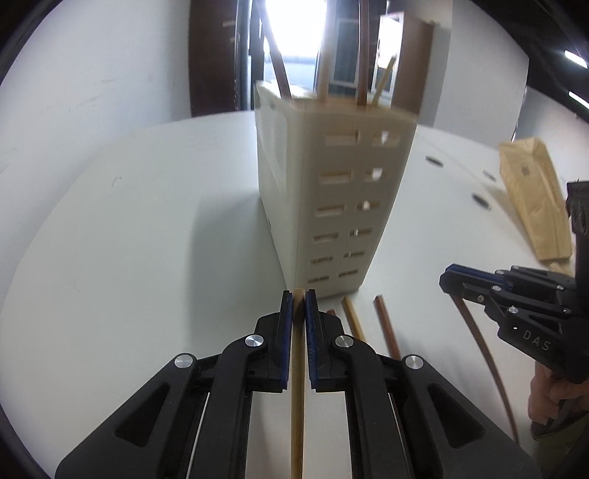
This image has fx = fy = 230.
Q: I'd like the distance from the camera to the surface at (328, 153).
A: Depth: 4.3 inches.
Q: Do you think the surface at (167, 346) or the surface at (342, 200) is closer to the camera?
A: That would be the surface at (342, 200).
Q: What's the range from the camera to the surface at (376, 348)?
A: 7.0 inches from the camera.
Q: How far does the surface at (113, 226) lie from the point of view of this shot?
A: I'd estimate 10.4 inches.
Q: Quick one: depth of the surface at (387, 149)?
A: The depth is 4.5 inches.
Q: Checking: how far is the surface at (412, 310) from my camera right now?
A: Its depth is about 8.1 inches.
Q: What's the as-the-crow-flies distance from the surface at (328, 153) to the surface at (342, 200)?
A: My estimate is 1.3 inches.
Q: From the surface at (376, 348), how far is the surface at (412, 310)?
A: Straight line: 2.5 inches.
